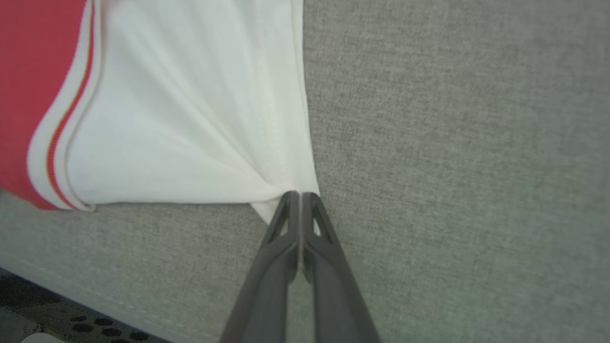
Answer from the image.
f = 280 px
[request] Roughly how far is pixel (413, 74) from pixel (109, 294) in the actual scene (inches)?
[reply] 6.5
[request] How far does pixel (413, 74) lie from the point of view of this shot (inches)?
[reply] 4.4
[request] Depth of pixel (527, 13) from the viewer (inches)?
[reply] 4.3
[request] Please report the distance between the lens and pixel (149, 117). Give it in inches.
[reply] 4.6
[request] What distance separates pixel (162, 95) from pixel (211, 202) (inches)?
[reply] 2.0
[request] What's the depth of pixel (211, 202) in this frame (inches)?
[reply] 4.6
